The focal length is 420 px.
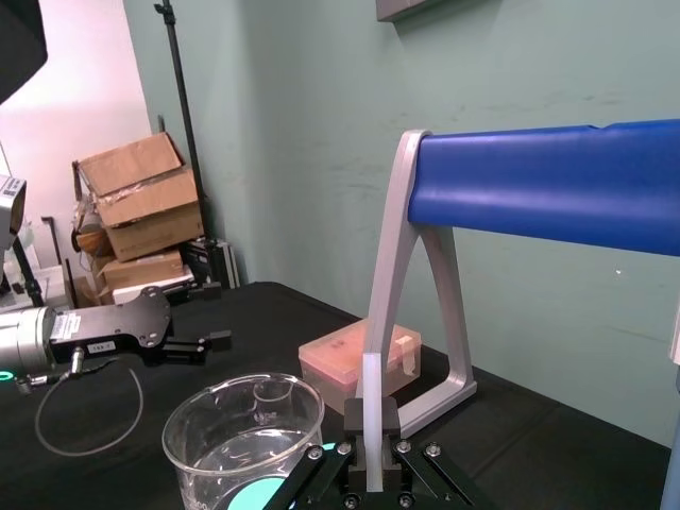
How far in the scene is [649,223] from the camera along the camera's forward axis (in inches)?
8.38

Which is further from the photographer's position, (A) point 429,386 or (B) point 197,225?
(B) point 197,225

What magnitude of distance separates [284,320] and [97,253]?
66.50 inches

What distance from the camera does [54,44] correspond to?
2.091 meters

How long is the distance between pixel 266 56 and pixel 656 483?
126.7 cm

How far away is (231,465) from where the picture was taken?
27.8cm

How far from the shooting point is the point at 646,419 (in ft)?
2.030

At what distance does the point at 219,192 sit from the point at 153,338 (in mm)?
1501

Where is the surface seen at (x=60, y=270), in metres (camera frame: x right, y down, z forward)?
(-0.938, 0.029, 1.369)

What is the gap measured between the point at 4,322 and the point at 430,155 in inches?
14.72

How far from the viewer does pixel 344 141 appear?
1.020 m

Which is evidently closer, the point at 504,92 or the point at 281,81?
the point at 504,92

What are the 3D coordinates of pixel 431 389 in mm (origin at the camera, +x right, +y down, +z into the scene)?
(91, 133, 435)

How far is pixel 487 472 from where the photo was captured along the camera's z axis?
345 millimetres

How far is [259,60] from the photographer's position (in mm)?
1245

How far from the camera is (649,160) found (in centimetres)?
21.3

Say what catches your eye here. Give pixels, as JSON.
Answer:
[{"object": "rod", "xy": [371, 384]}]
